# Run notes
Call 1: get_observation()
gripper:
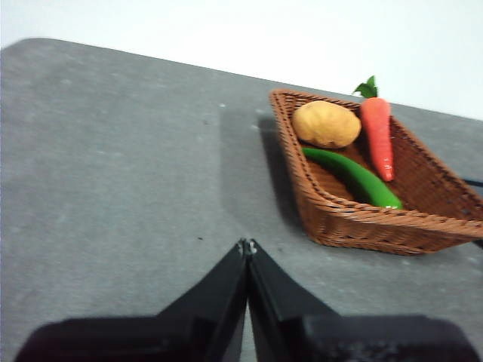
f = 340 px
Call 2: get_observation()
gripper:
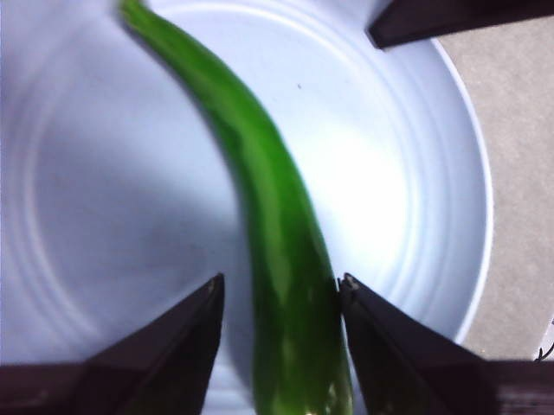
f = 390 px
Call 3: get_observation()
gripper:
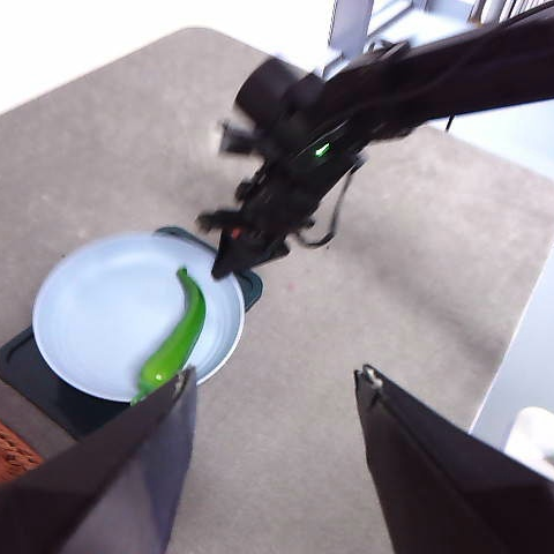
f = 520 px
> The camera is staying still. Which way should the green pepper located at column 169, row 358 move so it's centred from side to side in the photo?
right
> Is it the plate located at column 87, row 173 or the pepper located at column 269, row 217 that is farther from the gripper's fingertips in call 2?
plate
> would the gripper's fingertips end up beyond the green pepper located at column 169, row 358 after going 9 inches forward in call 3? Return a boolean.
False
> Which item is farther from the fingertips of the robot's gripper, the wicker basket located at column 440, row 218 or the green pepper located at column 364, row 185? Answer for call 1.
green pepper
